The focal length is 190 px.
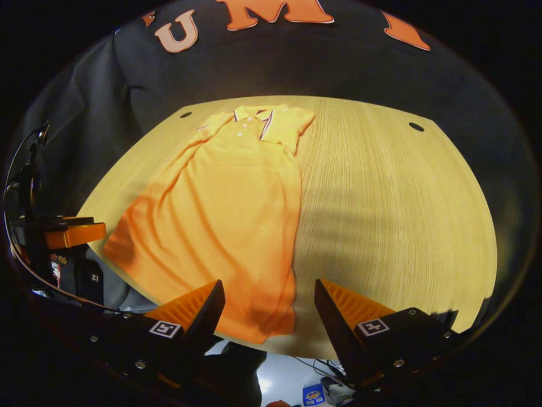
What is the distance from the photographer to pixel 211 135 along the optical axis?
0.38 metres

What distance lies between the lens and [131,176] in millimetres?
358

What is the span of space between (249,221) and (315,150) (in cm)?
19.8

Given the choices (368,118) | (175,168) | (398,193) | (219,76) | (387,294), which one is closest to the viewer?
(387,294)

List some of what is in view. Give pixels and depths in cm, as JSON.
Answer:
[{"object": "shirt", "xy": [219, 215], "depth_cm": 23.6}]

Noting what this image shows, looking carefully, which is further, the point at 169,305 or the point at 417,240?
the point at 417,240

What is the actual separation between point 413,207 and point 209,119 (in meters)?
0.56

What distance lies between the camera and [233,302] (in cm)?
16.5

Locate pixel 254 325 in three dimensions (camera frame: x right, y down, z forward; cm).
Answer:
(-1.6, 14.2, 14.7)

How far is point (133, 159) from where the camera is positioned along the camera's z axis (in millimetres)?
423

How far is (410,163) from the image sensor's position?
0.883 ft

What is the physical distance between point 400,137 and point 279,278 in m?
0.44

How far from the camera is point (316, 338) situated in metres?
0.13

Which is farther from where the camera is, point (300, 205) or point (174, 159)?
point (174, 159)

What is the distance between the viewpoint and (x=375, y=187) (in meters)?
0.24

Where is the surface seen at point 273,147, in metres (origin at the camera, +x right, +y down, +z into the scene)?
(0.005, -0.117, 0.320)

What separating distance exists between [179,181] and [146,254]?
0.15m

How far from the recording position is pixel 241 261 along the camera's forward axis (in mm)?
193
